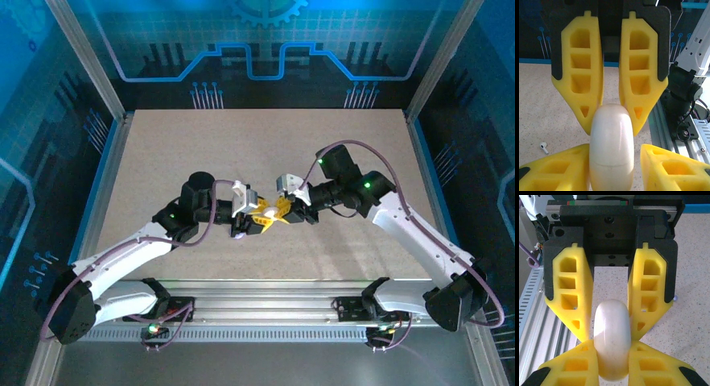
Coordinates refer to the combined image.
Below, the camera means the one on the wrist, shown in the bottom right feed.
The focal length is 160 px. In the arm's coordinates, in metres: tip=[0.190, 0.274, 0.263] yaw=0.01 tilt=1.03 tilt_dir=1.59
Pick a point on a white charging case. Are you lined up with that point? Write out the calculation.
White charging case: pixel (612, 320)
Spot straight below the gripper: (613, 349)
Gap right in the picture ≈ -0.001 m
Gap up in the picture ≈ 0.010 m
Picture right, in the arm's axes = (cos(yaw), sin(yaw)) = (cos(0.01), sin(0.01)) = (1.000, 0.010)
Picture up, in the arm's axes = (-sin(yaw), cos(yaw)) = (-0.010, 1.000)
Move = gap right · picture right + gap up · picture up = -0.001 · (1.000, 0.010) + 0.010 · (-0.010, 1.000) = (-0.001, 0.010) m
Target = tip + move = (0.190, 0.274) + (-0.001, 0.010) = (0.189, 0.284) m
Distance to move = √((-0.001)² + 0.010²) = 0.010 m
Lined up (within 0.02 m)? 0.010 < 0.02, so yes
